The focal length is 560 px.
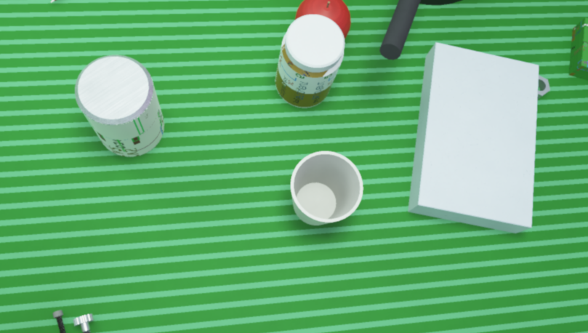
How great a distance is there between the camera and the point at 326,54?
0.579 m

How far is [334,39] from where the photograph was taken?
585mm

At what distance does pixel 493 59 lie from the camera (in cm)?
68.3

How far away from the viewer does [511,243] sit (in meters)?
0.658

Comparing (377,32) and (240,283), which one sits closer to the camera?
(240,283)

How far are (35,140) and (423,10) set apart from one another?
1.665ft

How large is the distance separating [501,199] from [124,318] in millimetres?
435

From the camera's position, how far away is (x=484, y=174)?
0.638 m

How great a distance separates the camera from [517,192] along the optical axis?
63.6 centimetres

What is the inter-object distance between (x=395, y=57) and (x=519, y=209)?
0.231 meters

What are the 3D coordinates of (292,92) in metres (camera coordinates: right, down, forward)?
(-0.002, -0.085, 0.638)

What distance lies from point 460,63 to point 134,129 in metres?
0.391

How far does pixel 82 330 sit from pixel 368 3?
20.40 inches

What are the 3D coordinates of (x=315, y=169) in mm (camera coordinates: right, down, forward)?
(24, 3, 612)

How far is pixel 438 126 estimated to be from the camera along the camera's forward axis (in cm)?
64.8

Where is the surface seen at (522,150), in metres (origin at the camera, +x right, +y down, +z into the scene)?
(0.270, -0.019, 0.652)

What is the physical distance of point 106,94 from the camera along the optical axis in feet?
1.762

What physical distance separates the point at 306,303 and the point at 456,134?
0.261m

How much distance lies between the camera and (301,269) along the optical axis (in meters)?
0.620
